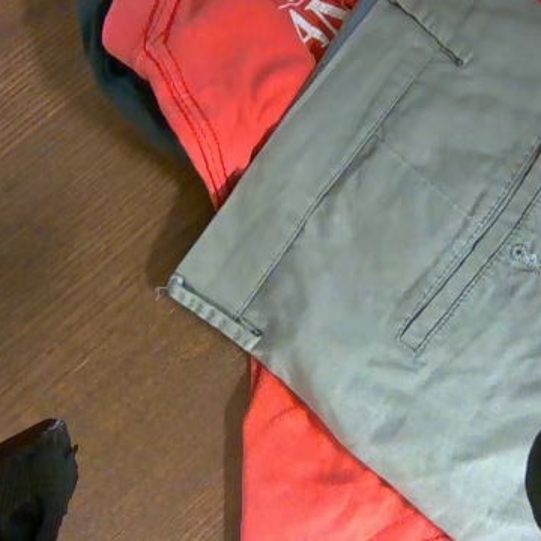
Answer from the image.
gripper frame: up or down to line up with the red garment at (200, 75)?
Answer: The gripper should go up.
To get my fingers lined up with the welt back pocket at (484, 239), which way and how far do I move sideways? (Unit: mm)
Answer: Close to 89 mm right.
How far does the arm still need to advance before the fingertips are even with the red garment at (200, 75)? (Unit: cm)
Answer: 15 cm or so.
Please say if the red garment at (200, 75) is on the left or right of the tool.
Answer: Left.
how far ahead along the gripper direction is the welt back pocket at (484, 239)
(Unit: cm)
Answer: About 15 cm.
